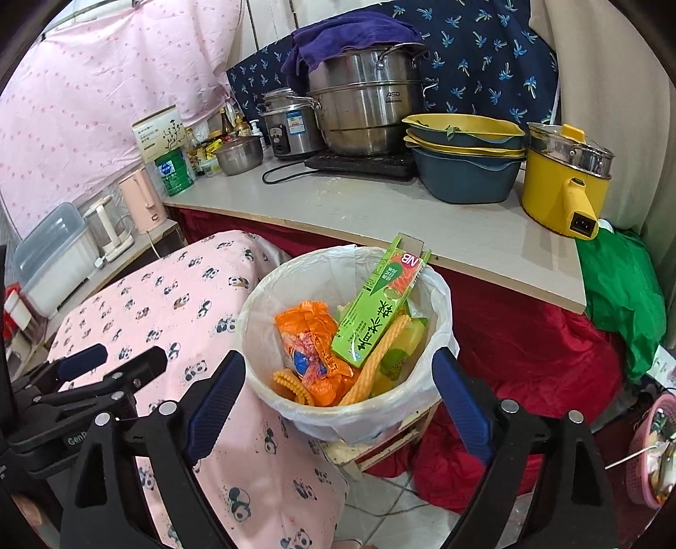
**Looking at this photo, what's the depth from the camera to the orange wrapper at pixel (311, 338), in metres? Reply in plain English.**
The range from the camera to the orange wrapper at pixel (311, 338) is 0.356 metres.

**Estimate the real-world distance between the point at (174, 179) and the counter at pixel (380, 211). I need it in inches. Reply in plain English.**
The distance of the point at (174, 179) from the counter at pixel (380, 211) is about 35.3 inches.

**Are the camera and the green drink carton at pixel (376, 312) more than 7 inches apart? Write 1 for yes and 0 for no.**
1

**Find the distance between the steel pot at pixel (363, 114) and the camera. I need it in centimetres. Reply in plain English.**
The steel pot at pixel (363, 114) has a depth from the camera of 46.9 centimetres.

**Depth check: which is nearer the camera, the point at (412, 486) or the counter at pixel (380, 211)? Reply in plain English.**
Looking at the point at (412, 486) and the counter at pixel (380, 211), the camera sits closer to the counter at pixel (380, 211).

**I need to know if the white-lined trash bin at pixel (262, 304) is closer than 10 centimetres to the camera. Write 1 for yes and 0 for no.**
0

